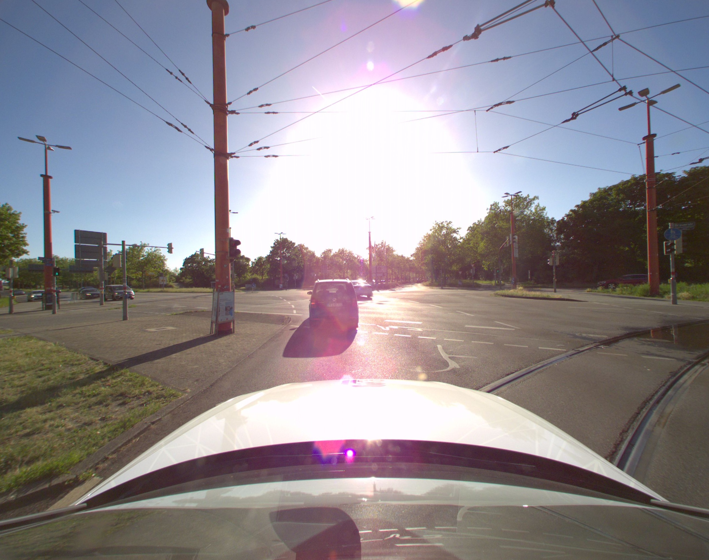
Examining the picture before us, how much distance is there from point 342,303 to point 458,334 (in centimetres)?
355

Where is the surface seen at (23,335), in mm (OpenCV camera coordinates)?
(-9414, 1579, 7427)

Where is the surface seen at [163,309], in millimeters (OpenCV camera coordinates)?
(-12067, 1903, 16330)

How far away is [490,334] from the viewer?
725 cm

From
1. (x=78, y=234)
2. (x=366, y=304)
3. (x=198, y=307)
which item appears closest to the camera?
(x=366, y=304)

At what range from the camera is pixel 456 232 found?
5627cm

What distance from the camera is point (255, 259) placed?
78.9 metres

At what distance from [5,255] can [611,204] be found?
78228mm

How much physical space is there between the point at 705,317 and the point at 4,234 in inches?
2350

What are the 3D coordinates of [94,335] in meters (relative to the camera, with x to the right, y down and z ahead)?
(-7.42, 1.58, 7.43)

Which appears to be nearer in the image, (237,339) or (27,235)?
(237,339)

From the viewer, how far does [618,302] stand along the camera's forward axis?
14.0 meters

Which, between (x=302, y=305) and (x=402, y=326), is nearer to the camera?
(x=402, y=326)

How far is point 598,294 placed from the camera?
64.6 feet

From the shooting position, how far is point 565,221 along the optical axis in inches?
1440

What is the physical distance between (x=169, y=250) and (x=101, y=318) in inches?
834

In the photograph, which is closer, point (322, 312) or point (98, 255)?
point (322, 312)

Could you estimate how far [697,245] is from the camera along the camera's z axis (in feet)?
94.3

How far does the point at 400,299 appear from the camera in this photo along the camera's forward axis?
64.2ft

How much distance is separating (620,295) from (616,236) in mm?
18526

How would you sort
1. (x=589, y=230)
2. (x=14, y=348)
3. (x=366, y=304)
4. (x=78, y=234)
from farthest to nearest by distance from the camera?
(x=589, y=230)
(x=78, y=234)
(x=366, y=304)
(x=14, y=348)

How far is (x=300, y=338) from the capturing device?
7183 millimetres

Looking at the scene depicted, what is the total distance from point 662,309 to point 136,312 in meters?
25.1
